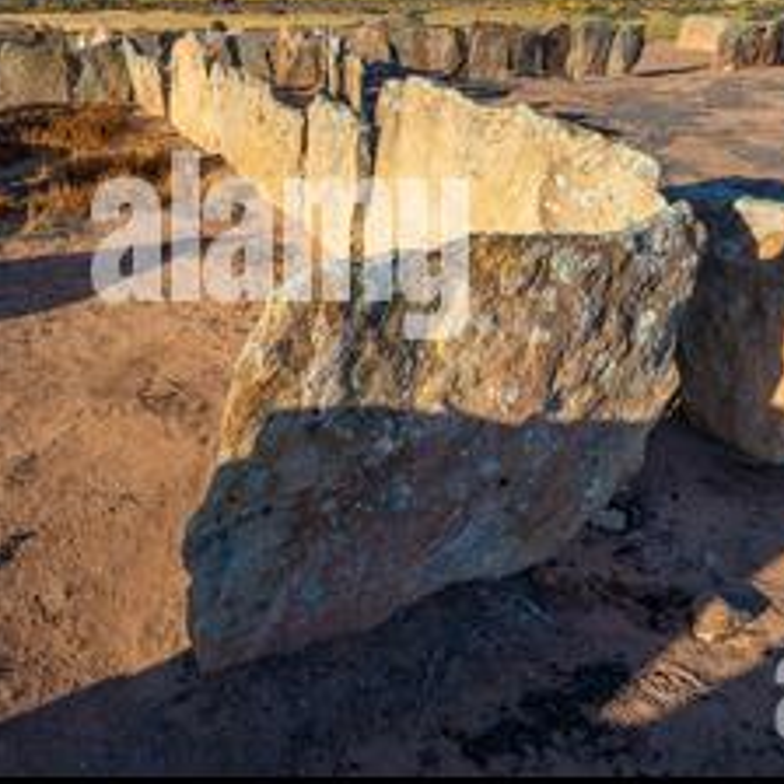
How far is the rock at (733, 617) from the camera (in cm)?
336.1
